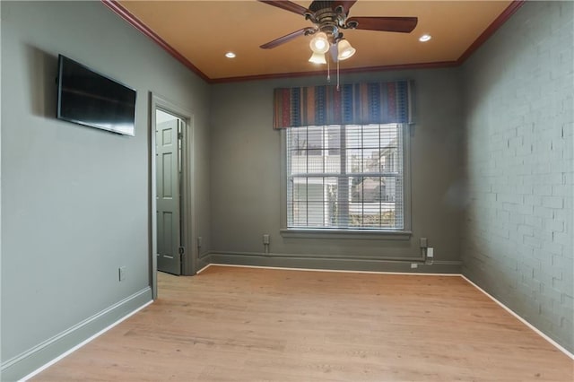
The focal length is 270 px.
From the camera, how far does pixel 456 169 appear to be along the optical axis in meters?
3.57

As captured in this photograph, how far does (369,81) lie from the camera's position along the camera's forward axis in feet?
12.2

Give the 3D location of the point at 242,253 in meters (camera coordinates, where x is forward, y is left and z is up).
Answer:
(4.07, 0.66, -0.93)

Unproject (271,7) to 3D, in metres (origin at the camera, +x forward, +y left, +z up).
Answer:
(2.40, 0.14, 1.61)

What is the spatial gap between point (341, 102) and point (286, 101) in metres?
0.77

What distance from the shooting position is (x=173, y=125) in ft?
12.0

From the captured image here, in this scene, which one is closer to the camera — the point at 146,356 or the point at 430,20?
the point at 146,356

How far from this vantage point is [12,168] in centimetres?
164

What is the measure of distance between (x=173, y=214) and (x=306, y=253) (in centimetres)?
191

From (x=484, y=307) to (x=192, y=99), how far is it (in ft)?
13.4

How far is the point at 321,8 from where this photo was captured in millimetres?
1921

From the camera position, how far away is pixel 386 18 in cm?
196

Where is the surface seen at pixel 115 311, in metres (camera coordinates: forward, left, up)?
(2.38, 1.50, -1.05)

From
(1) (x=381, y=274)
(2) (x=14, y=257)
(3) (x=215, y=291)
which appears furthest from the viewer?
(1) (x=381, y=274)

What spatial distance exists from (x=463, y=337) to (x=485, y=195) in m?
1.63

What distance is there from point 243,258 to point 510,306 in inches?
124

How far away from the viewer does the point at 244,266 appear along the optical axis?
4.02 meters

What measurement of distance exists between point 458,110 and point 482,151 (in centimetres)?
78

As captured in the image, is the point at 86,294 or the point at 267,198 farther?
the point at 267,198

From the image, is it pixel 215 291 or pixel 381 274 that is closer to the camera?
pixel 215 291

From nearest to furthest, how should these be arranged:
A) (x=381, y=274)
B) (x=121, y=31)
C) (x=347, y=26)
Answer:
(x=347, y=26), (x=121, y=31), (x=381, y=274)

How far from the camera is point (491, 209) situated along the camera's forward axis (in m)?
2.90

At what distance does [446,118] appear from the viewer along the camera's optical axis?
3.58m
